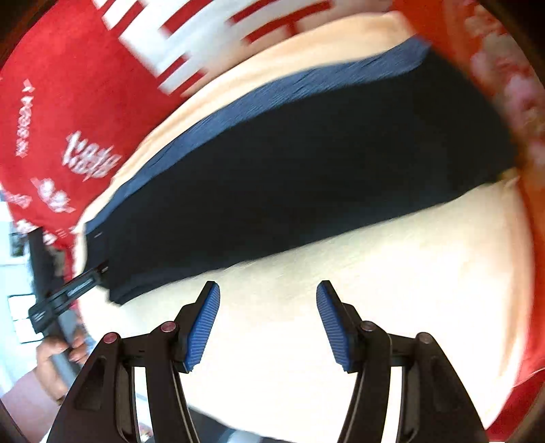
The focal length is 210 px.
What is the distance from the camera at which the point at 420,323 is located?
0.12 meters

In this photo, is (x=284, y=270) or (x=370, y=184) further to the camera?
(x=284, y=270)

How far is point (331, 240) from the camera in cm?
15.6

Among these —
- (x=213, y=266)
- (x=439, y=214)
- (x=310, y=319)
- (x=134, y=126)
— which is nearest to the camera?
(x=439, y=214)

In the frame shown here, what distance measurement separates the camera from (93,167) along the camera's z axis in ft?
1.07

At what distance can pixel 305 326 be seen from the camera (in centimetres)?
16.0

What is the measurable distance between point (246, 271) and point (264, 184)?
0.261 ft

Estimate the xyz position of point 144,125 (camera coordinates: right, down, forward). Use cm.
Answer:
(-19.7, -17.0, 26.1)

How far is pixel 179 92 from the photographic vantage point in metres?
0.22

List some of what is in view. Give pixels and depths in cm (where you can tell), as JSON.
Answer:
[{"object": "pants", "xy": [307, 170]}, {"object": "cream cloth", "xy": [307, 307], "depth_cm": 16.1}]

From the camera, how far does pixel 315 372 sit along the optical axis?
15.1cm

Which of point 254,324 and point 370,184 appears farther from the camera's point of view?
point 254,324

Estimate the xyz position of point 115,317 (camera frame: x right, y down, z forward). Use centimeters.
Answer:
(-35.0, 19.6, 36.0)

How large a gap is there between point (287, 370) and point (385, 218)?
155mm

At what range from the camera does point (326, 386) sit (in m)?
0.14

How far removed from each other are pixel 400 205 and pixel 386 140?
2.01 inches

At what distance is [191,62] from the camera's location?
17.5 cm

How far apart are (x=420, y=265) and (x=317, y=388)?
0.14 m
